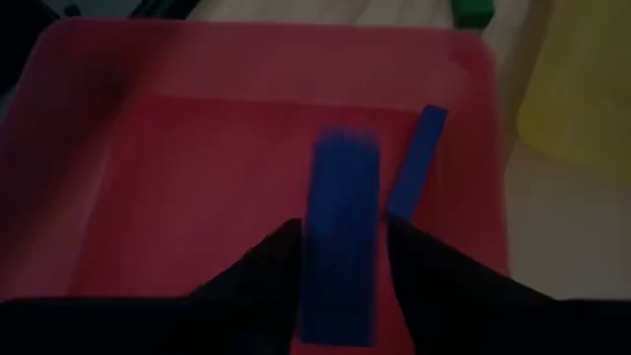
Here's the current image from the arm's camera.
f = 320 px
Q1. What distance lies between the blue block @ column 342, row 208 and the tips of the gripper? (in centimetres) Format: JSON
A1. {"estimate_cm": 1.6}

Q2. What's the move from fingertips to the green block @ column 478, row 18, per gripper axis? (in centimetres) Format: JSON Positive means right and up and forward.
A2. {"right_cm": 11.1, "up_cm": 8.9, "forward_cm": 17.0}

